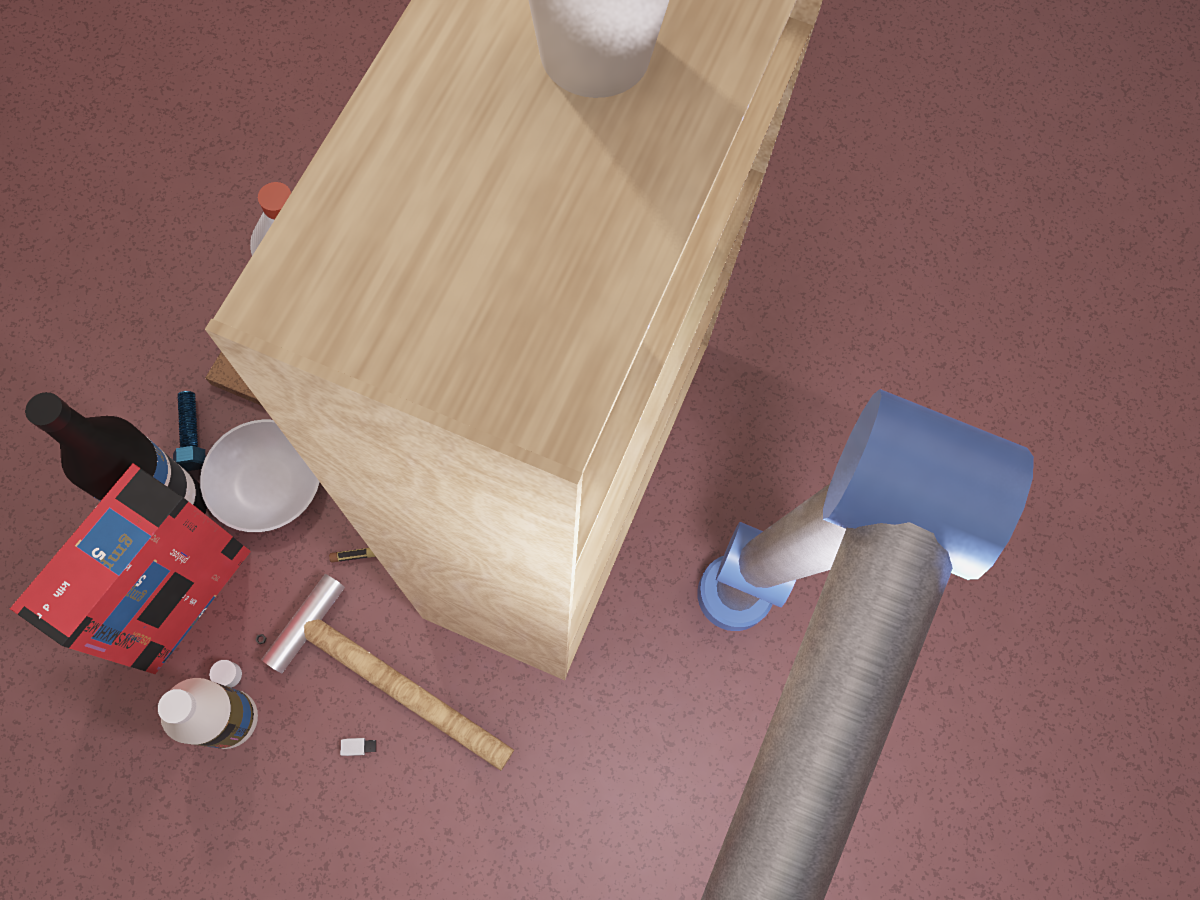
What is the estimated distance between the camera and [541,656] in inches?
38.26

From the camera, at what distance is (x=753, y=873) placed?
16.19 inches

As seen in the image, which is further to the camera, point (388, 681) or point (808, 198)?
point (808, 198)

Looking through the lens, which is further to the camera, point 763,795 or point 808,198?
point 808,198

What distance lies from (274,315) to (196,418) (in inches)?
31.24

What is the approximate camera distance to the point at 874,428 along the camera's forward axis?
410 mm

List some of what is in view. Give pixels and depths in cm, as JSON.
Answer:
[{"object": "cap", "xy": [226, 673], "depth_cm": 105.0}, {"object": "box", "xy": [132, 575], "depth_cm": 90.7}]

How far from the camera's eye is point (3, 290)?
120.6cm

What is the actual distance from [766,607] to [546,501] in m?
0.684

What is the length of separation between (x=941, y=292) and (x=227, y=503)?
896mm

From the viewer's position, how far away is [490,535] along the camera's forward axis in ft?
1.837

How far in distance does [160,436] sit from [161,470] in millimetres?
174

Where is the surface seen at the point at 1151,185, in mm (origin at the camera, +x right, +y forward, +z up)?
(730, 1323, 350)

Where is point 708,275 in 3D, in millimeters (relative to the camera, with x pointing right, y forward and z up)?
(91, 842, 147)

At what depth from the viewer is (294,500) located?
1129 millimetres

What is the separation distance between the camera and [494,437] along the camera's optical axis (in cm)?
40.8

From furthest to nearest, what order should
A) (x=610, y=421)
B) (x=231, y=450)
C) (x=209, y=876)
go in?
(x=231, y=450), (x=209, y=876), (x=610, y=421)

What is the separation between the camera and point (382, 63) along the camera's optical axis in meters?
0.467
